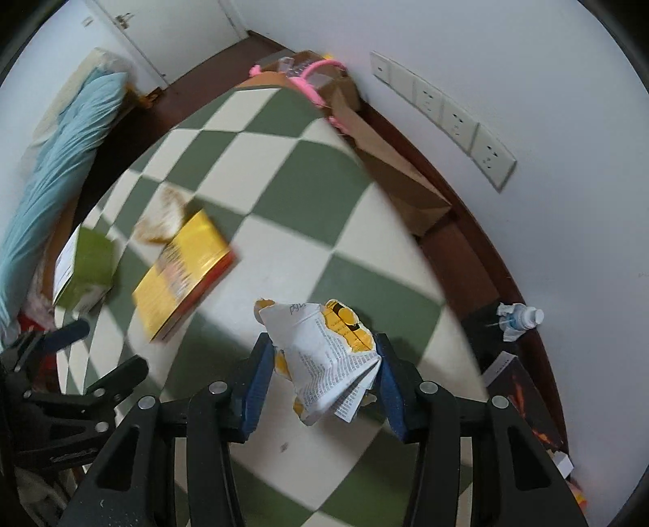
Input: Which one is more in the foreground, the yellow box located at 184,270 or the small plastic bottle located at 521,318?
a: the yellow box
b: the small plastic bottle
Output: a
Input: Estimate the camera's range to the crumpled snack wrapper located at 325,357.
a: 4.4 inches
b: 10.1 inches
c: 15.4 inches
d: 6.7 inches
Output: a
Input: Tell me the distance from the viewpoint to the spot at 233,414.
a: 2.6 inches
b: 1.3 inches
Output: a
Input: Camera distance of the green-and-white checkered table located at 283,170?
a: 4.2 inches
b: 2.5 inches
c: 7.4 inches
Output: c
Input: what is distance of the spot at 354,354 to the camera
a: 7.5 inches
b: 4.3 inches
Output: b
